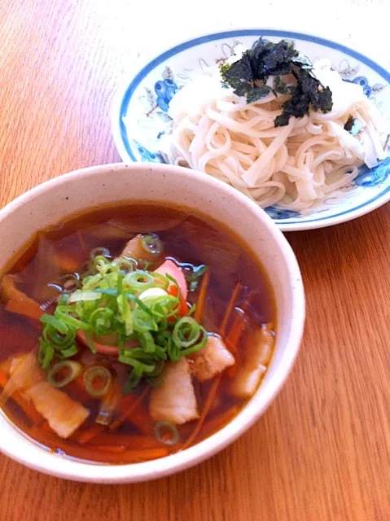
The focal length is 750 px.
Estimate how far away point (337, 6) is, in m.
0.614
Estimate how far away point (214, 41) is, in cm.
55.5
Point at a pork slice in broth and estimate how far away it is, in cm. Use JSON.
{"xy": [254, 363], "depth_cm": 33.2}
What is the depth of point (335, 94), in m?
0.504
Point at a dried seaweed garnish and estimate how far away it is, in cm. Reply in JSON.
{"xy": [277, 68], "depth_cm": 48.1}
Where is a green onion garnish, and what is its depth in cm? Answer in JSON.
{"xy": [121, 321], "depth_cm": 31.8}
